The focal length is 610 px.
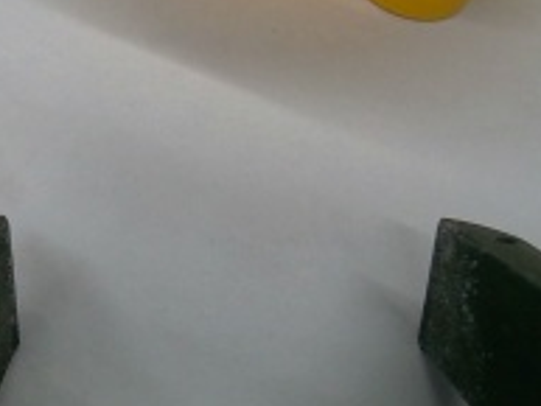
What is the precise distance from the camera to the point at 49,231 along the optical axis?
4.29 inches

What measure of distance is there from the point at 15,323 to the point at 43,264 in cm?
1.3

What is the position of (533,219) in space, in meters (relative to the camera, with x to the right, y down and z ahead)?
(0.050, 0.004, 0.128)

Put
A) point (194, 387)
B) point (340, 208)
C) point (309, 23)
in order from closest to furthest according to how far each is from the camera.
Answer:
point (194, 387), point (340, 208), point (309, 23)

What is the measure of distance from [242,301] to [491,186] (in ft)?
0.187

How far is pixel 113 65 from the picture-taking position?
13.1 centimetres

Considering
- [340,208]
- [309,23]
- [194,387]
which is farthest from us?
[309,23]

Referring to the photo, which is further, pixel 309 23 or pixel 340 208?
pixel 309 23

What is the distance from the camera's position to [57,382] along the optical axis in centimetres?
9.5

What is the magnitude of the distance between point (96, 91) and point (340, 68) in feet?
0.176

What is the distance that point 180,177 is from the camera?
11.9 centimetres

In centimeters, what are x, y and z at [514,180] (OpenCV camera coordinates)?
(4.8, -0.4, 13.2)

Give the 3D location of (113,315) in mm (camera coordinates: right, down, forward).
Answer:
(-27, 20, 103)

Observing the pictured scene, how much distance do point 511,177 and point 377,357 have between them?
5.0 cm

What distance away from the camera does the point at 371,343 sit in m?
0.108

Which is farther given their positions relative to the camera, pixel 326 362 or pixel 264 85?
pixel 264 85

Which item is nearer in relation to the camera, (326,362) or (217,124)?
(326,362)

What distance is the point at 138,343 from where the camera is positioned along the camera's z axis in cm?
10.1

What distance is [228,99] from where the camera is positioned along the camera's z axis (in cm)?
13.1

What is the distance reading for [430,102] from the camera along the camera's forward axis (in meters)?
0.139

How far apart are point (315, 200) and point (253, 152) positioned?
0.016 metres

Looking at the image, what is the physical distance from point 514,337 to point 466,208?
51mm

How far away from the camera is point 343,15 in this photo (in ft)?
0.488
